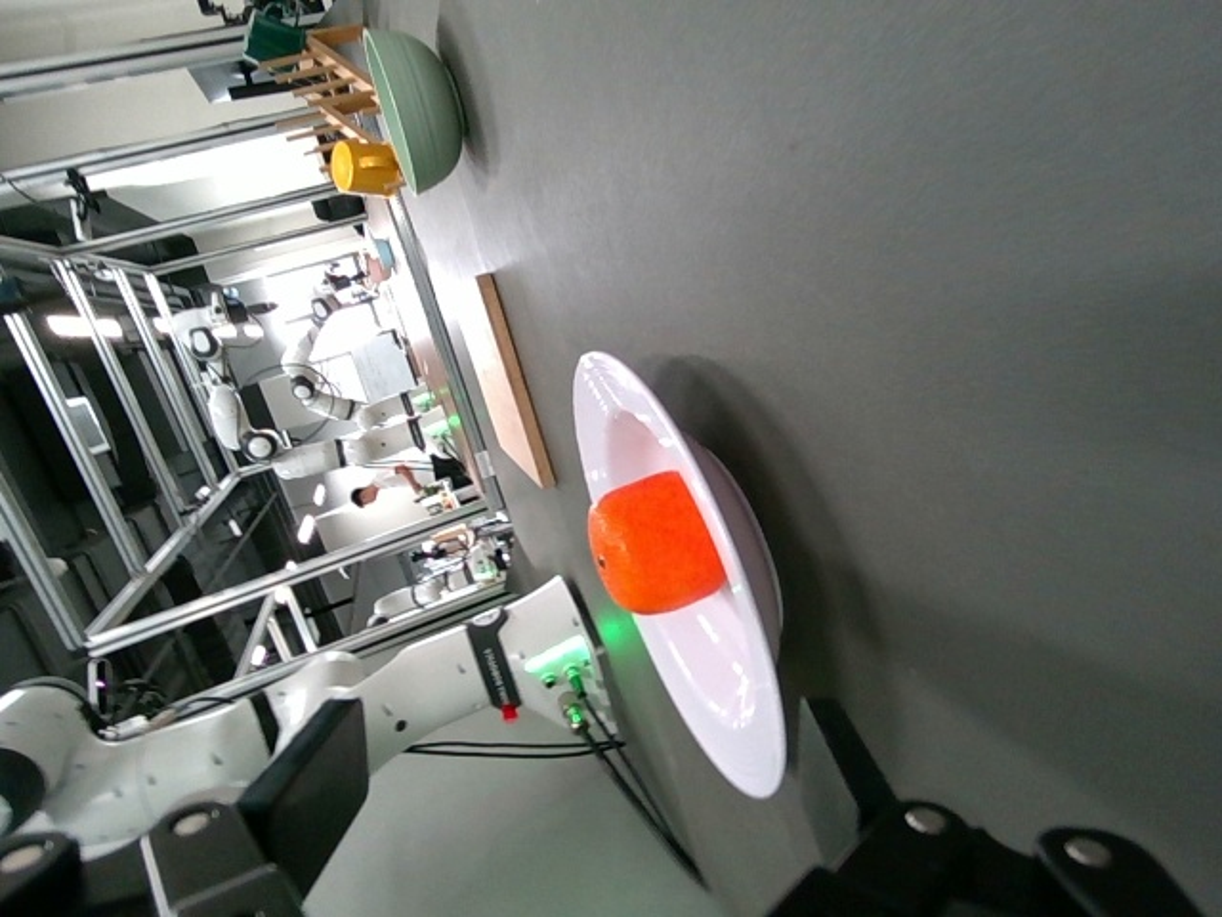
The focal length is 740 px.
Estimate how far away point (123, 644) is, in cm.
202.1
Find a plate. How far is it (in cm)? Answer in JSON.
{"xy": [711, 648], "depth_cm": 39.1}
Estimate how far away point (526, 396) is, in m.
0.79
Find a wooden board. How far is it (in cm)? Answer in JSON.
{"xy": [485, 325], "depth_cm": 80.6}
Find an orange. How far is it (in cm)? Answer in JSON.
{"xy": [652, 543], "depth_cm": 32.8}
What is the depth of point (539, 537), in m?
1.20
